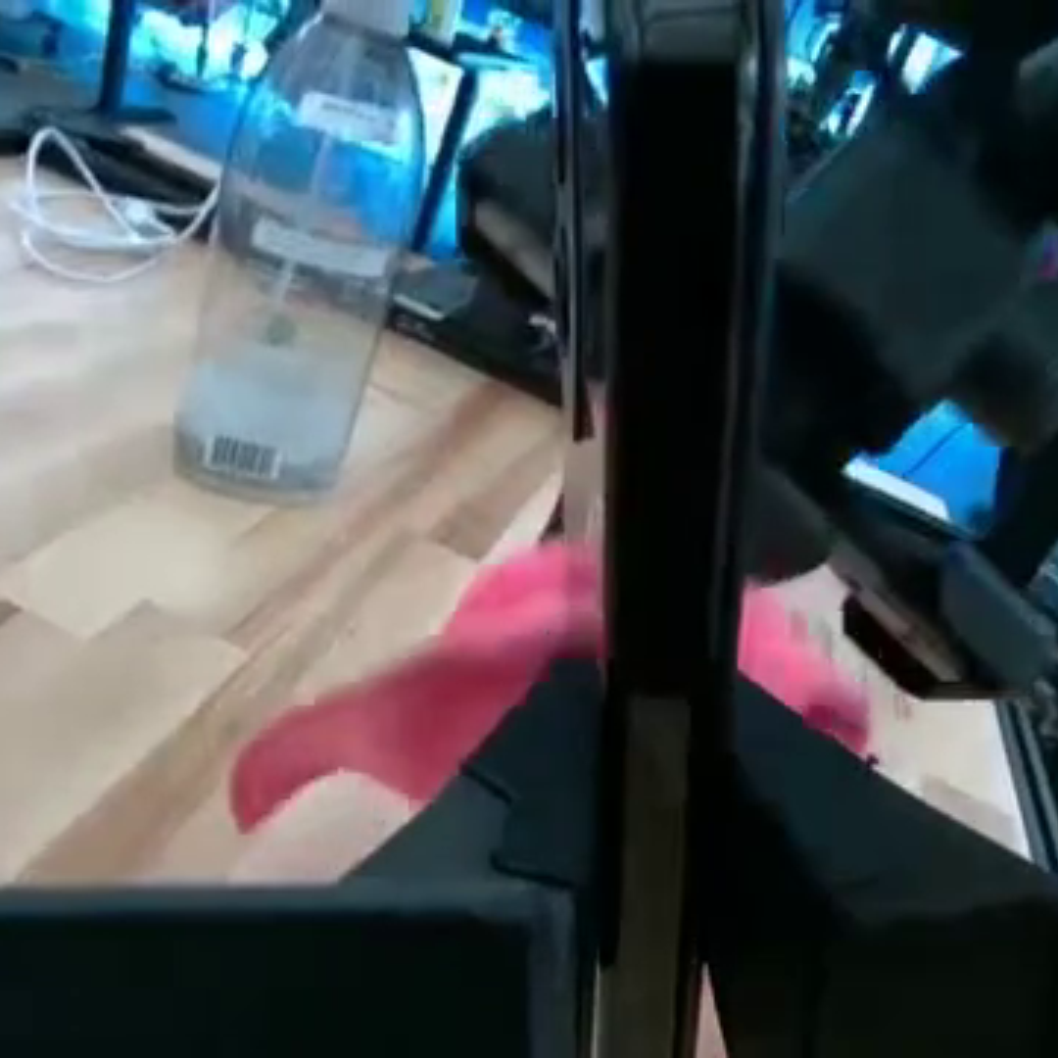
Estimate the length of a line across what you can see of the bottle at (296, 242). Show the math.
Real size ≈ 7.3 cm
Edges: (215, 226), (396, 262)
Size in pixels = √((396 - 215)² + (262 - 226)²) = 185 px
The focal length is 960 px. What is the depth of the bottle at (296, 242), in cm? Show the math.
Distance from the camera = focal length · real size / size in pixels = 960 · 7.3 / 185 = 37.9 cm
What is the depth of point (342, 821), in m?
0.296
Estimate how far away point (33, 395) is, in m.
0.436
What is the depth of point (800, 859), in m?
0.066
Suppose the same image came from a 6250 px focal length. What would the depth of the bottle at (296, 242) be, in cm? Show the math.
Distance from the camera = focal length · real size / size in pixels = 6250 · 7.3 / 185 = 246.6 cm
